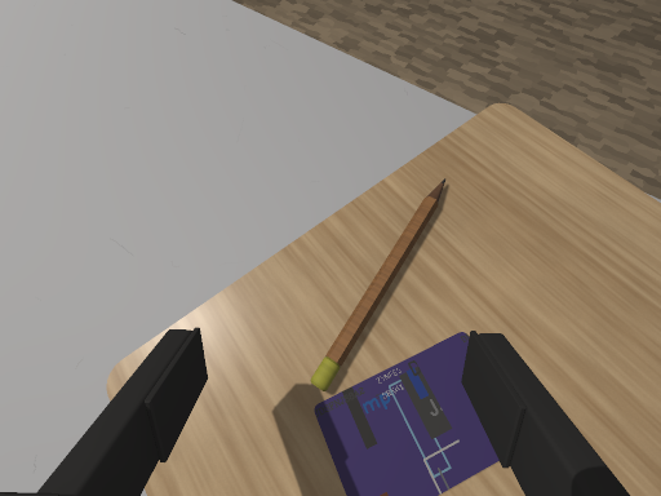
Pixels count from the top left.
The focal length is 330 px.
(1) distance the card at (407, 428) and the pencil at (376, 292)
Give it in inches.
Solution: About 2.5 in, straight-line.
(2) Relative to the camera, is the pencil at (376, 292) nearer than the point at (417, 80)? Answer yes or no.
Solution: yes
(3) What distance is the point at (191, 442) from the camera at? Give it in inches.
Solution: Estimated at 6.1 in.
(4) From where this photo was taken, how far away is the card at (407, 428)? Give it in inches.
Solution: Close to 6.0 in.
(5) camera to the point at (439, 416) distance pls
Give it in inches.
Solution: Its depth is about 6.0 in.
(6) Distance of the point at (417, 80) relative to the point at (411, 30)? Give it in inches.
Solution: I get 15.2 in.
